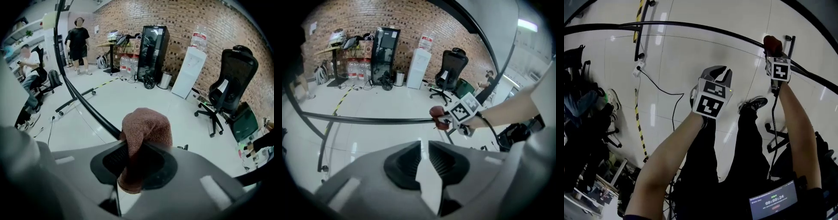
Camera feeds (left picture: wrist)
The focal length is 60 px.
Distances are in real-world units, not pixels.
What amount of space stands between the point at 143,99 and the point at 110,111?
1.417 ft

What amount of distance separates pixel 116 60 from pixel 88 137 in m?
2.090

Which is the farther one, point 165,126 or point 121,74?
point 121,74

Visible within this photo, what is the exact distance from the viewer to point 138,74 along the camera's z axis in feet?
3.862

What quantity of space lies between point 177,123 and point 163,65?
3.876ft

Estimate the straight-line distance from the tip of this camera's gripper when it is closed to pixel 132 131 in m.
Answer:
0.022

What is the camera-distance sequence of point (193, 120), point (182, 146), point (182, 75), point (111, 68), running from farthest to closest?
point (111, 68) > point (182, 75) > point (193, 120) > point (182, 146)

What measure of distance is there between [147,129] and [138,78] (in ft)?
4.205

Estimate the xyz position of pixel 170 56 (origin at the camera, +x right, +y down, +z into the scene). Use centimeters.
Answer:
(67.5, -101.7, 97.1)

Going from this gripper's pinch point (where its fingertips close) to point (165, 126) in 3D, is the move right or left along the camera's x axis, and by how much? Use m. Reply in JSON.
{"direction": "right", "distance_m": 0.060}

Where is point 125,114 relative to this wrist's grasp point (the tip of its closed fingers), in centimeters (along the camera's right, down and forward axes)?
(-8.9, 0.5, 53.7)

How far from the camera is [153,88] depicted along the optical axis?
109.4cm

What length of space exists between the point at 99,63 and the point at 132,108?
2.054 meters

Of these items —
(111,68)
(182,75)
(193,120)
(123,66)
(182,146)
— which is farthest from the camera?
(111,68)

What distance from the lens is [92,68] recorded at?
1886 mm

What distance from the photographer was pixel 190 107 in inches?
33.14

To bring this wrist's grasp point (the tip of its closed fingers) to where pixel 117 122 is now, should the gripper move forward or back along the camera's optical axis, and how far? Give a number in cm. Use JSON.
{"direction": "forward", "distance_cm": 46.9}

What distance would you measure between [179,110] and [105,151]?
0.925 m

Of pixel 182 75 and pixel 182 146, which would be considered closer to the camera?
pixel 182 146

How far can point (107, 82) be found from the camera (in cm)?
111.7

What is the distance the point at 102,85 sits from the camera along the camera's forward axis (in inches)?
40.14

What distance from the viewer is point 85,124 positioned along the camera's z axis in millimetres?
520

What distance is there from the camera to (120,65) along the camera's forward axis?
4.083ft

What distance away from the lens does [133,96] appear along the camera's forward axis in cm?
86.9

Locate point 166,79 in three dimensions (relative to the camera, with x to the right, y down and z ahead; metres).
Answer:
(0.554, -0.511, 1.030)

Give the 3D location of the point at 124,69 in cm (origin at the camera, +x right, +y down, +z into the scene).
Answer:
(-23.1, -82.9, 124.9)

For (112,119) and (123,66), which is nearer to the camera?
(112,119)
